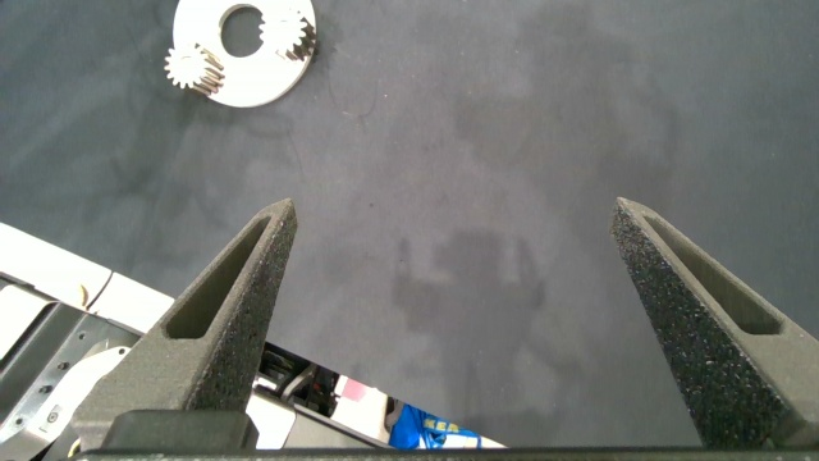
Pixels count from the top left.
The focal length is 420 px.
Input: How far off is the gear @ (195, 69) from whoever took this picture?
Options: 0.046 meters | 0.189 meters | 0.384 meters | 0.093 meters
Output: 0.384 meters
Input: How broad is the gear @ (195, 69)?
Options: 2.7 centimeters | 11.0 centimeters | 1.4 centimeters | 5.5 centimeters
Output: 5.5 centimeters
